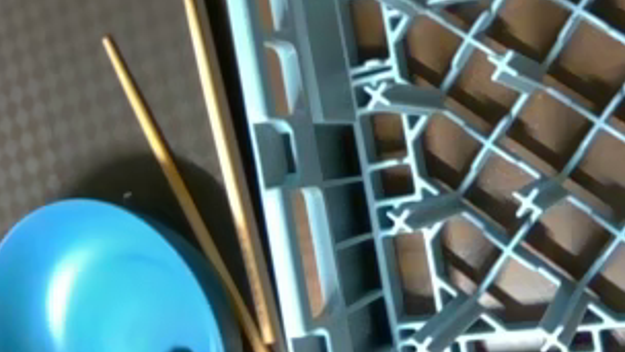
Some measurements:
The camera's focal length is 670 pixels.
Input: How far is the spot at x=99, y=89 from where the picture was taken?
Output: 46.4 cm
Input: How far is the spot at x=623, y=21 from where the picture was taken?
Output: 30.7 cm
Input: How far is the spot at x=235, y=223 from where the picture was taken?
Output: 41.7 cm
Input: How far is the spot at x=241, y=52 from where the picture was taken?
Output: 29.6 cm
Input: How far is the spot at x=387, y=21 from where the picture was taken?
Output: 35.2 cm
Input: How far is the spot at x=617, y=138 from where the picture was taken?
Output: 31.1 cm
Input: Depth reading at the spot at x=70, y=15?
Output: 47.2 cm
